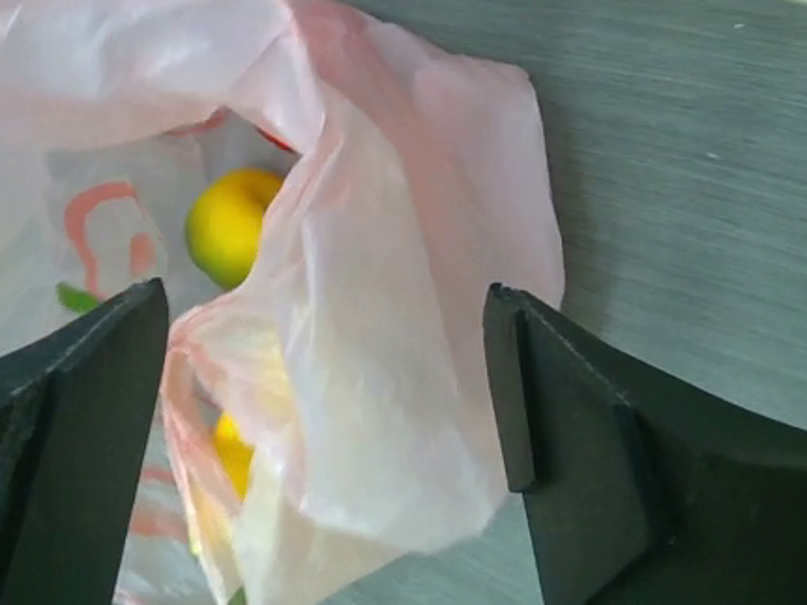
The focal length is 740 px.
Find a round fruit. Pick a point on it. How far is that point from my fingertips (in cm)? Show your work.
Where the fingertips would meet: pixel (326, 305), depth ≈ 14.9 cm
Round fruit: pixel (229, 223), depth ≈ 39.4 cm
Ahead = object depth - fingertip depth = 39.4 - 14.9 = 24.5 cm
Right of the fingertips ≈ -5.6 cm
Down from the fingertips ≈ -1.4 cm
Distance = √(ahead² + right² + down²) = √(24.5² + (-5.6)² + (-1.4)²) = 25.2 cm
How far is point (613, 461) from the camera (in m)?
0.085
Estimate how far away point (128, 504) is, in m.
0.123
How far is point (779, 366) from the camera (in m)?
0.326
